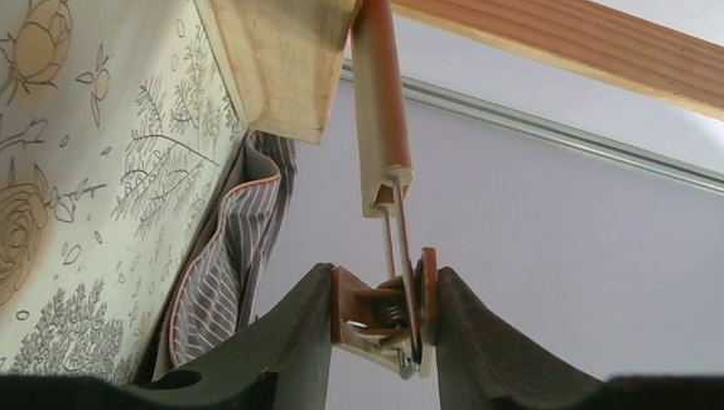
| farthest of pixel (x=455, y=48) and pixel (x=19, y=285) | Pixel (x=455, y=48) |
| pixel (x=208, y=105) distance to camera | 0.255 metres |
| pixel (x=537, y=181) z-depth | 0.951 metres |
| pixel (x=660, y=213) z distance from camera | 0.970 metres |
